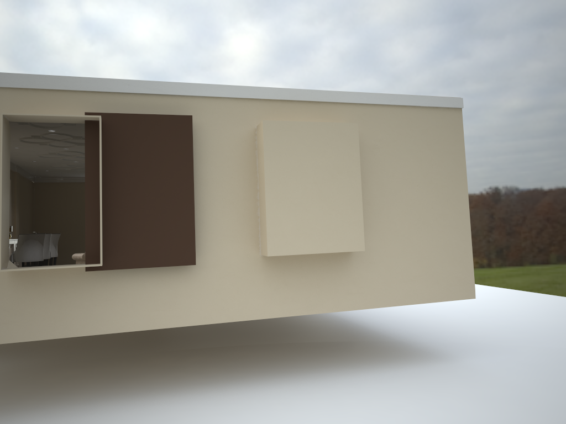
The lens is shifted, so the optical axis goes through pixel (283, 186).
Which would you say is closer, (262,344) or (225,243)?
(225,243)

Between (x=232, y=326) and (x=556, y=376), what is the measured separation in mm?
5017

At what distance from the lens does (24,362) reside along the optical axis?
649 centimetres

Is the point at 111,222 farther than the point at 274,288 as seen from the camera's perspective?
No

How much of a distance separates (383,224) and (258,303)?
1.65 meters

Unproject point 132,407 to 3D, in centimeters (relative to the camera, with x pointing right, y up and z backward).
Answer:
(-142, -210, -462)

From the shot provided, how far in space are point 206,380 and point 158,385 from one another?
0.52m

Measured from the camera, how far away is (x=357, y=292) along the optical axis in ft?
17.5

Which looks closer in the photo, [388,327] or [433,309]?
[388,327]

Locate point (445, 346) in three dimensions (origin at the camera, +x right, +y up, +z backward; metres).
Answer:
(2.13, -2.12, -6.42)

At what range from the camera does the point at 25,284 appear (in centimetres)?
440

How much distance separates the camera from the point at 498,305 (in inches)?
370

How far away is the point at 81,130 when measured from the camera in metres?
6.98

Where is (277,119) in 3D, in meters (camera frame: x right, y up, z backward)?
(-0.06, 0.71, -5.25)

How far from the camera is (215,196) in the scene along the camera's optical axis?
4978 mm

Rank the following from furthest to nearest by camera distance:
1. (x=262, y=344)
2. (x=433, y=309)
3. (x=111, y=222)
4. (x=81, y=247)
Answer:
(x=81, y=247) > (x=433, y=309) > (x=262, y=344) > (x=111, y=222)

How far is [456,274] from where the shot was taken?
572 cm

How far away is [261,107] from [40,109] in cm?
213

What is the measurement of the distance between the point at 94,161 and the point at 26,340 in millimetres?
1701

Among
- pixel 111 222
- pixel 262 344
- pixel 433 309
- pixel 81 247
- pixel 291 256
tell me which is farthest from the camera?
pixel 81 247

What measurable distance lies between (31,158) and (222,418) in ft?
23.1

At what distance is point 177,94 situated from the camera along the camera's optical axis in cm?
495

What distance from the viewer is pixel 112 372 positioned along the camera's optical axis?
229 inches
